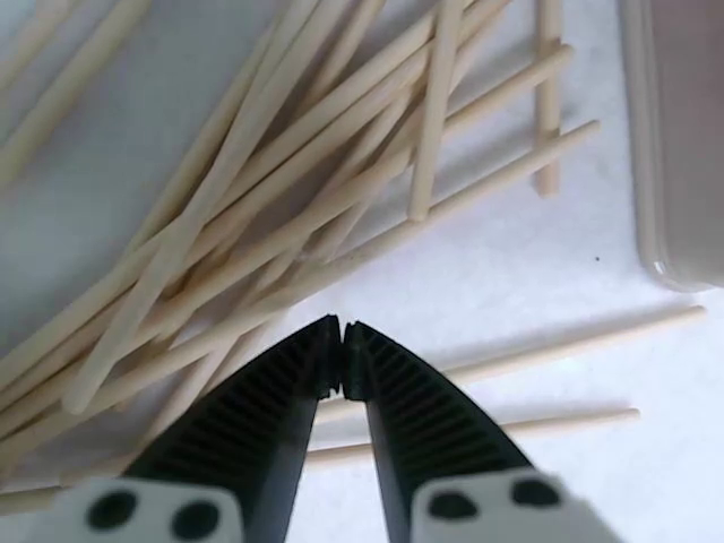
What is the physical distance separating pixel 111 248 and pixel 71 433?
52mm

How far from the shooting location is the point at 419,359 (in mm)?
116

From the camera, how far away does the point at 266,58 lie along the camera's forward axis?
4.99 inches

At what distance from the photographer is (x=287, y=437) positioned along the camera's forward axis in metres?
0.10

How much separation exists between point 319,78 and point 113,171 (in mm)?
57

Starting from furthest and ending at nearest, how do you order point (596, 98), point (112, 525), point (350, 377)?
point (596, 98)
point (350, 377)
point (112, 525)

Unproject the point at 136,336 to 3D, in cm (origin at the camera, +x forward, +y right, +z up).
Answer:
(13.0, -6.0, -1.6)

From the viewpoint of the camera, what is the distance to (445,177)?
0.478ft

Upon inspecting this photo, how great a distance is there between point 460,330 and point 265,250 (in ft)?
0.21

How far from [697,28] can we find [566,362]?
9.9cm

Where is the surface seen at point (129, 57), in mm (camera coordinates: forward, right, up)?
(126, -60, 53)

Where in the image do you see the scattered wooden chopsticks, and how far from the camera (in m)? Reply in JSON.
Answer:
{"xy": [284, 204], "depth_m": 0.138}

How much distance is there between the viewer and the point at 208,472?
0.276 feet

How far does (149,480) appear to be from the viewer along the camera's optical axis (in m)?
0.08

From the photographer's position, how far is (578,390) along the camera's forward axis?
0.544 ft

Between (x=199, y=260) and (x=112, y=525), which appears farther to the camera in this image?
(x=199, y=260)

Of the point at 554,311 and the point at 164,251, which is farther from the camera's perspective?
the point at 554,311

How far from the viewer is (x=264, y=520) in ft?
0.27
